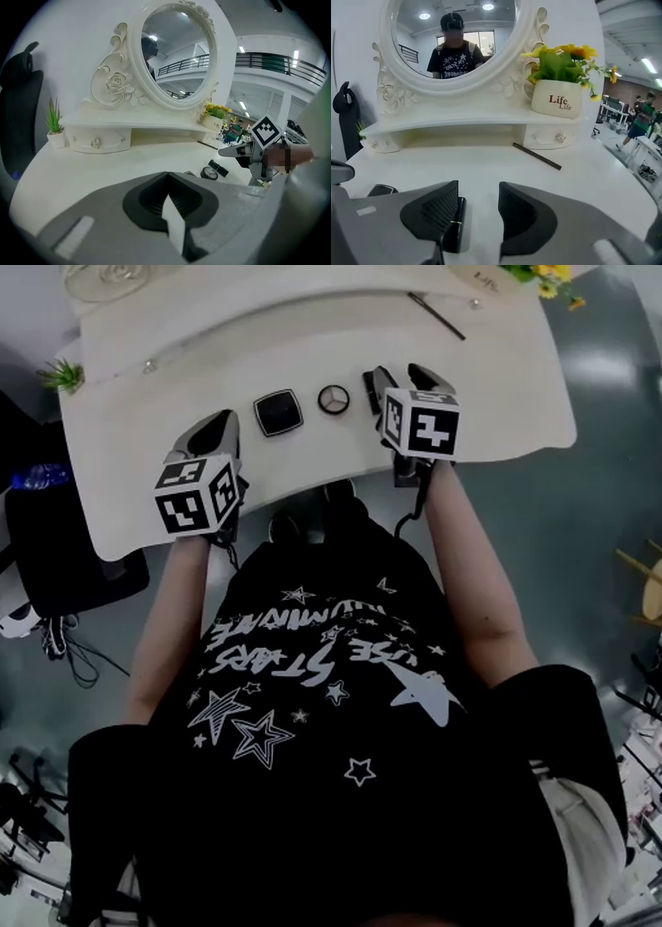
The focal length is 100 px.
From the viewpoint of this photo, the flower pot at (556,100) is 20 centimetres away.
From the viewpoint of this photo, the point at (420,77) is 22 centimetres away.
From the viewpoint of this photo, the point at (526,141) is 25 centimetres away.
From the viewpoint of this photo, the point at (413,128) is 19 centimetres away.
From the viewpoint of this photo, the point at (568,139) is 25 centimetres away.
